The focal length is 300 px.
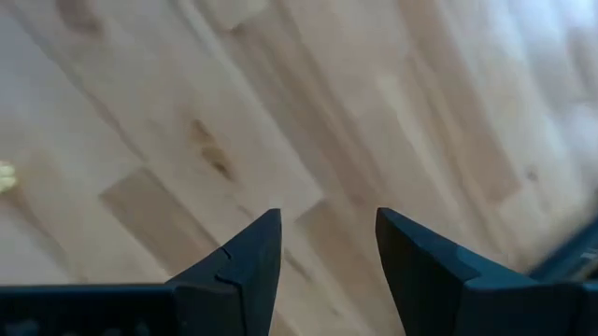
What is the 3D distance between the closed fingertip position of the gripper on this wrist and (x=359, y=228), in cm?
15.8

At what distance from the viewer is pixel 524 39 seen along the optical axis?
10.60 inches

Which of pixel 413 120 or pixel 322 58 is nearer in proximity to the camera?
pixel 322 58

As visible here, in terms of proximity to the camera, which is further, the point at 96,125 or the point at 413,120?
the point at 413,120

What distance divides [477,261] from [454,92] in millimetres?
231

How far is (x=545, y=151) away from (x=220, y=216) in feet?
1.022

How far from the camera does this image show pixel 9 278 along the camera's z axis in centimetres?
20.3

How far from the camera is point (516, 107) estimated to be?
0.913 feet

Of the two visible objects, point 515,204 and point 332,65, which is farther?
point 515,204

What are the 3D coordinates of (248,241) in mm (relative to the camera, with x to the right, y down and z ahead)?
(-14, 19, 77)

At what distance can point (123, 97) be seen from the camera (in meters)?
0.203

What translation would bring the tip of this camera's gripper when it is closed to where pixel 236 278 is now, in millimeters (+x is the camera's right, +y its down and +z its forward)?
(-24, 3, -50)

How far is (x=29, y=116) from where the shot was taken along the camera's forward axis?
0.630ft

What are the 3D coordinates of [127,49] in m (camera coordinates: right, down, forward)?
(-0.118, -0.079, 0.199)

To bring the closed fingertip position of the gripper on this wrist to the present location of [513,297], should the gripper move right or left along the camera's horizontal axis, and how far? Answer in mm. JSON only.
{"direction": "right", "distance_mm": 22}

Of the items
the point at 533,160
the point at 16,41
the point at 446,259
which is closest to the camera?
the point at 446,259

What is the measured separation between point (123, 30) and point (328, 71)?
0.143m

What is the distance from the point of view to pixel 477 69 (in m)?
0.263

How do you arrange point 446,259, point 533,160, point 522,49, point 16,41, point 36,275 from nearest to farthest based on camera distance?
1. point 446,259
2. point 16,41
3. point 36,275
4. point 522,49
5. point 533,160

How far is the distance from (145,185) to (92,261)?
0.218 feet

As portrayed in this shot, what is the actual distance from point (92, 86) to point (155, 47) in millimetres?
49

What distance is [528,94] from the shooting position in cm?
27.9

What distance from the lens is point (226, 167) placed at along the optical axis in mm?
226

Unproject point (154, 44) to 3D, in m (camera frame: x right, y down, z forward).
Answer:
(-0.101, -0.083, 0.202)

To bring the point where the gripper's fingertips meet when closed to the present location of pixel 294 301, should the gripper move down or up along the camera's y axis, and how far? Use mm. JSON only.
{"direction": "down", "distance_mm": 95}

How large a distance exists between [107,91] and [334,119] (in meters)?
0.160

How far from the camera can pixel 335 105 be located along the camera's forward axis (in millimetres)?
238
